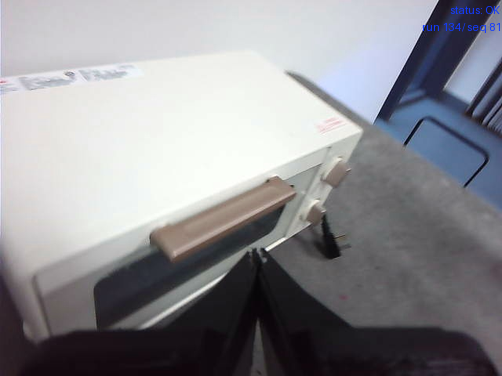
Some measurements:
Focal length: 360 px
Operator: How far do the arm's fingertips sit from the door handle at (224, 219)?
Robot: The door handle at (224, 219) is 0.174 m away.
